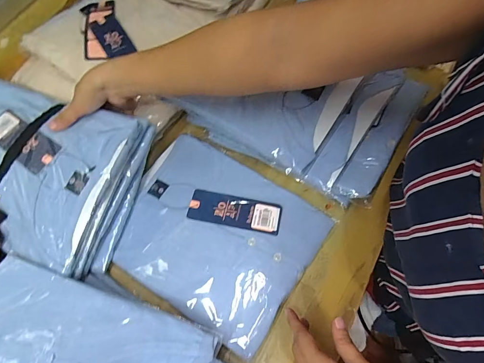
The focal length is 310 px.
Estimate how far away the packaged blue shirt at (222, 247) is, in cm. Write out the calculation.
Edges: (138, 194), (294, 287)
Actual span ≈ 24.0 cm
Apparent span = √((294 − 138)² + (287 − 194)²) = 182 px
Distance from the camera = focal length × actual span / apparent span = 310 × 24.0 / 182 = 40.9 cm
